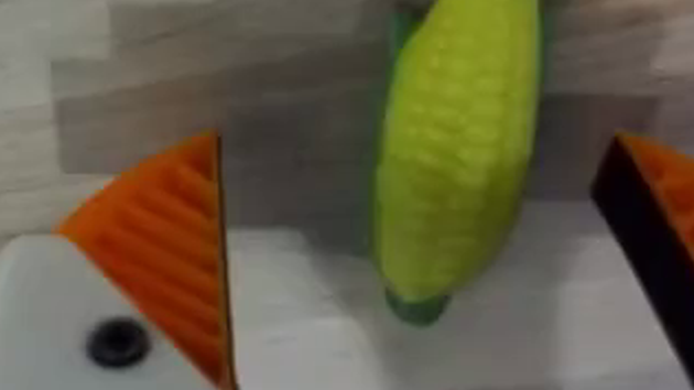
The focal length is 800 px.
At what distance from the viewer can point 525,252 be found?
0.747 ft

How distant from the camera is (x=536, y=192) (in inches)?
8.42

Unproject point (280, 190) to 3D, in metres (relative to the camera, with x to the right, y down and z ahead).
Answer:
(-0.017, -0.001, 0.204)

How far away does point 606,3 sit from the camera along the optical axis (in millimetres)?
185

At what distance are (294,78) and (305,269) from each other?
0.058 meters

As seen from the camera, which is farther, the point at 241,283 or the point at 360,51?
the point at 241,283

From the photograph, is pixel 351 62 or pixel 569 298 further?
pixel 569 298

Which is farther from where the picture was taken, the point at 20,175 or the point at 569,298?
the point at 569,298

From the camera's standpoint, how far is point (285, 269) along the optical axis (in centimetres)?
22.2

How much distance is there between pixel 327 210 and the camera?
209 mm

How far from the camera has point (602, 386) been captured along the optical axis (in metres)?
0.260

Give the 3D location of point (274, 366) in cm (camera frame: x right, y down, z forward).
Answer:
(-2.2, 5.2, 24.2)

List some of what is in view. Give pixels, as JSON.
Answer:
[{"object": "vegetable", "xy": [459, 128]}]

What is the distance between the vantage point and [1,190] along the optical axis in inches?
7.70

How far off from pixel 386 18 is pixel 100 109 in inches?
2.73

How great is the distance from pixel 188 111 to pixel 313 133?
3.1cm

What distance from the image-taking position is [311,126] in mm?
193
